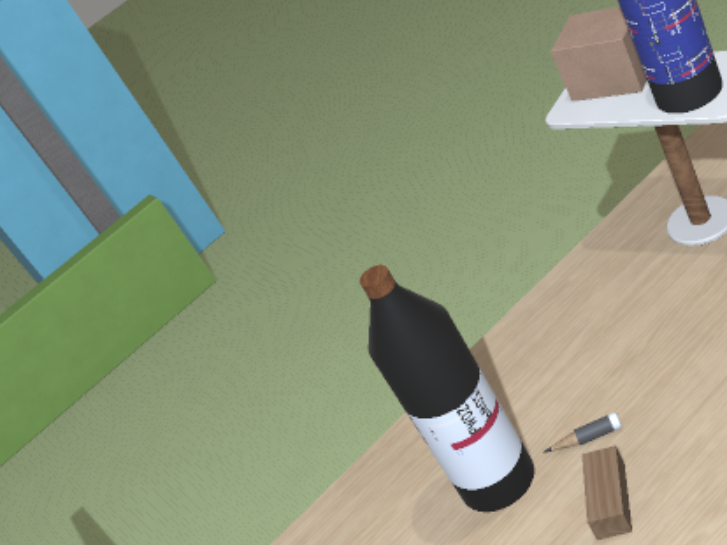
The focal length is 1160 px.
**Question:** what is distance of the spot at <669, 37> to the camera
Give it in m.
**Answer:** The estimated depth of the spot at <669, 37> from the camera is 1.19m.

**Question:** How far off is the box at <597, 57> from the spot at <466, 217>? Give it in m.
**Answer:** Measured in 3D, the distance from the spot at <466, 217> to the box at <597, 57> is 1.64m.

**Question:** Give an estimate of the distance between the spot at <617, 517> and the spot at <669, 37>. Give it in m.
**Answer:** The straight-line distance between the spot at <617, 517> and the spot at <669, 37> is 0.49m.

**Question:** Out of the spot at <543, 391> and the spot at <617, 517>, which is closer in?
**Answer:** Checking the spot at <543, 391> against the spot at <617, 517>, the one with less depth is the spot at <617, 517>.

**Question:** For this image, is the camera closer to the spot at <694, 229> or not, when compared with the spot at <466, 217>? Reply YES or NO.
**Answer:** YES

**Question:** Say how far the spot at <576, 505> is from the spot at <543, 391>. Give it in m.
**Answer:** Going straight from the spot at <576, 505> to the spot at <543, 391> covers 0.18m.

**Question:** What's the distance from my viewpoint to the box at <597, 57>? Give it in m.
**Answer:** In this image, the depth of the box at <597, 57> is roughly 1.30m.

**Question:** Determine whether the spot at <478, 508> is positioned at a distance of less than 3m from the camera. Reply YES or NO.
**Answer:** YES

